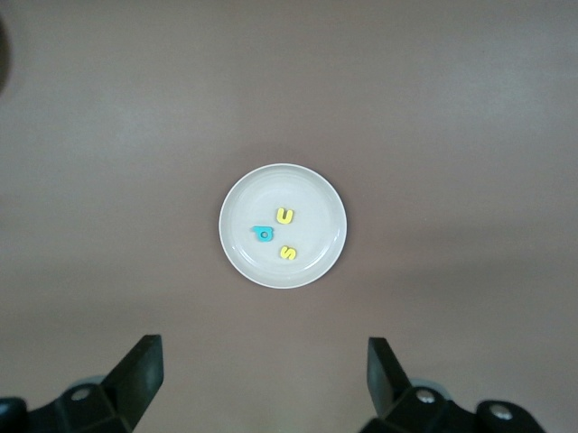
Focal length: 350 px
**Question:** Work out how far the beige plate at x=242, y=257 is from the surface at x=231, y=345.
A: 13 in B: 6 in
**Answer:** B: 6 in

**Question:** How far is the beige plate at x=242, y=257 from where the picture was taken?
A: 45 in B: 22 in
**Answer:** B: 22 in

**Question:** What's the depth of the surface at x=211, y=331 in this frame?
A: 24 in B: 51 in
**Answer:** A: 24 in

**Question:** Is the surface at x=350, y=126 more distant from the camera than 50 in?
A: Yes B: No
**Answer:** B: No

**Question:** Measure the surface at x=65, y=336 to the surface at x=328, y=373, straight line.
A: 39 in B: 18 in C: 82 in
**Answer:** B: 18 in

